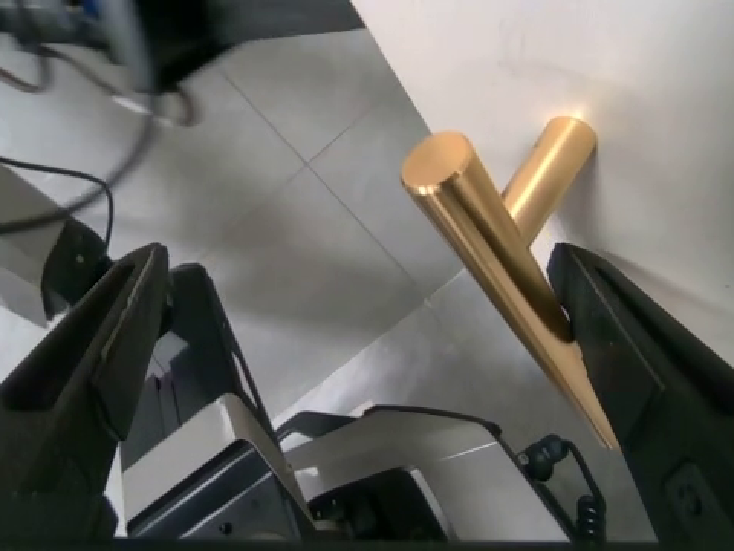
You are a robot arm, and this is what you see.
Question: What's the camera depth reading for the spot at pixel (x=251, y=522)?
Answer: about 0.431 metres

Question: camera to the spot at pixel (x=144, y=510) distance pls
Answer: about 0.434 metres

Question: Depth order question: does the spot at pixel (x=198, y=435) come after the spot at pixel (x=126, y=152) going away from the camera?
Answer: no

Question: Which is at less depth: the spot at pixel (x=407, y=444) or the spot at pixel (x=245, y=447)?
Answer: the spot at pixel (x=245, y=447)

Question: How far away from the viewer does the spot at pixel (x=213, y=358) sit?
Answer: about 0.516 metres

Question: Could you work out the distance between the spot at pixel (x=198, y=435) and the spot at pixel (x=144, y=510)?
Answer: about 0.078 metres

